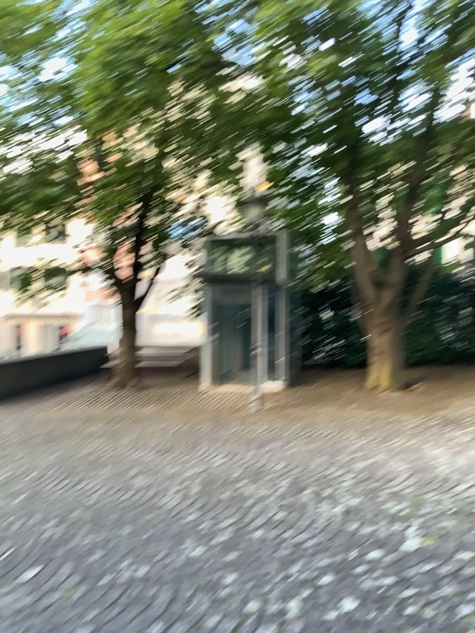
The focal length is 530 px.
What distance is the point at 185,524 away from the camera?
365cm

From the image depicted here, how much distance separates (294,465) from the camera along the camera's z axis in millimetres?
4625

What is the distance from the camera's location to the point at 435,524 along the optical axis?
3320 mm

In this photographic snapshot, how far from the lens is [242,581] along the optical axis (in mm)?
2783

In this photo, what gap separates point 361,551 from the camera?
10.1ft

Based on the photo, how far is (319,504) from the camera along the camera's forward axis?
382cm

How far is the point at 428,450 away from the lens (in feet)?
15.3

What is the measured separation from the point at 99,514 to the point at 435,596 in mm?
2433

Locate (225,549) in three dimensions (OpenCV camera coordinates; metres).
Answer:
(-0.07, 1.47, 3.22)

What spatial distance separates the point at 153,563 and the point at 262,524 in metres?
0.83

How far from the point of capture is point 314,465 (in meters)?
4.58

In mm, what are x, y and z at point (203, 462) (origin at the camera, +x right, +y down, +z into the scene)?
(-311, 1415, 4859)

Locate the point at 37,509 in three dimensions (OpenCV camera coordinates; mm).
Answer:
(-1558, 1562, 4102)

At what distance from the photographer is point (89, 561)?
10.4 ft
